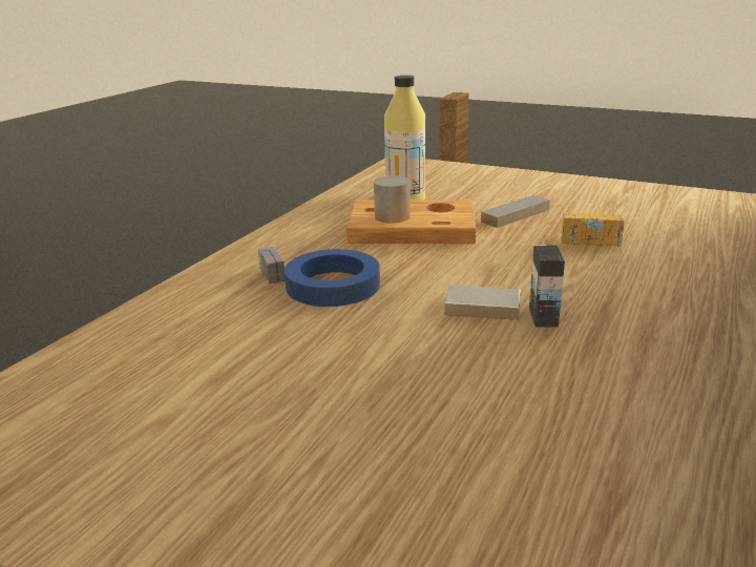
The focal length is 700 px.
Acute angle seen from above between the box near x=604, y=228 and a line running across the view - 11°
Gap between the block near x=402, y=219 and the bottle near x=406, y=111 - 45mm
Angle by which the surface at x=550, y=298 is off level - 90°
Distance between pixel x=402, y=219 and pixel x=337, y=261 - 143mm
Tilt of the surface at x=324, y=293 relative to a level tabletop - 89°
